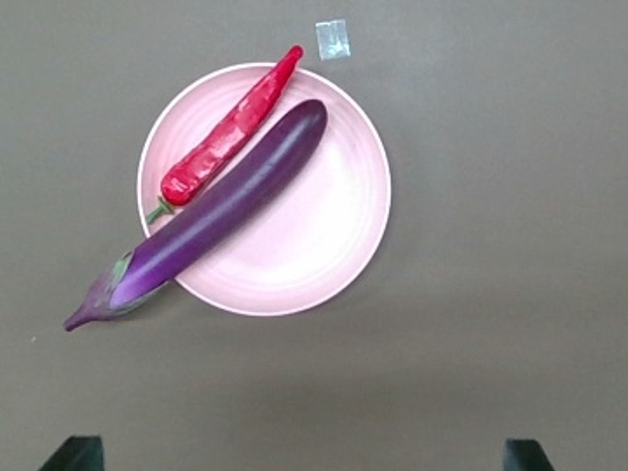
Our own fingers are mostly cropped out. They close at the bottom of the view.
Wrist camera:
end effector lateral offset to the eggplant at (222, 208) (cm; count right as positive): -8.3
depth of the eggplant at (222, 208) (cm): 49.6
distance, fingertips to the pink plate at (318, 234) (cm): 38.1
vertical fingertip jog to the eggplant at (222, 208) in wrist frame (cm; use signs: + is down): -2.5
